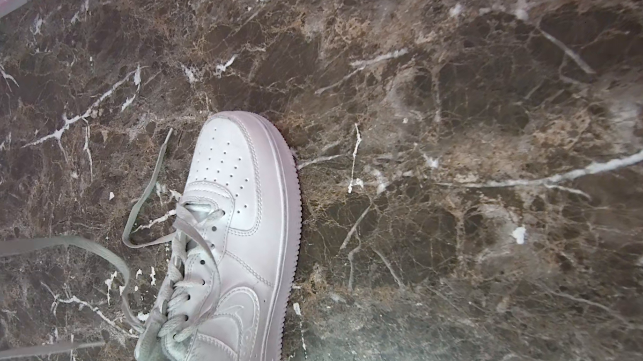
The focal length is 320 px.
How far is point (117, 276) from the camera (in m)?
0.400
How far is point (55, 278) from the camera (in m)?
0.456
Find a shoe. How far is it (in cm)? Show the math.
Location: (223, 296)
Edge pixels: (169, 263), (292, 281)
Size in pixels = sqrt((292 - 169)**2 + (281 - 263)**2) = 124 px
Actual size ~ 10.2 cm
Distance = focal length * actual size / size in pixels = 320 * 10.2 / 124 = 26.3 cm
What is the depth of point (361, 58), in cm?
26.6
